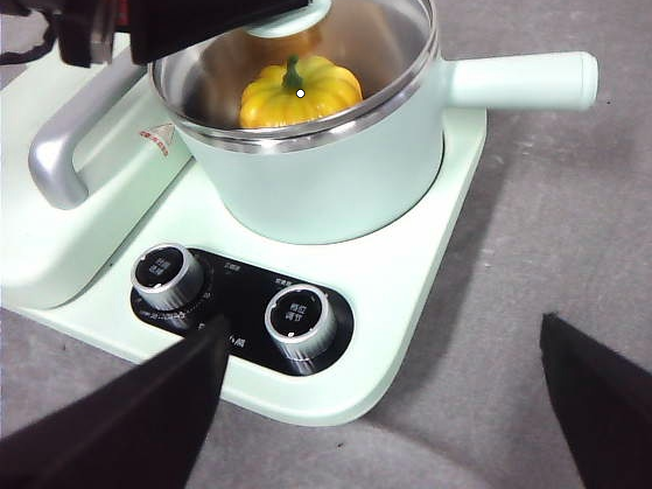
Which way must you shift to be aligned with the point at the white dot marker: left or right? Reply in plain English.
That's left.

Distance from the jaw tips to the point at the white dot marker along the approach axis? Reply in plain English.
About 21.1 centimetres.

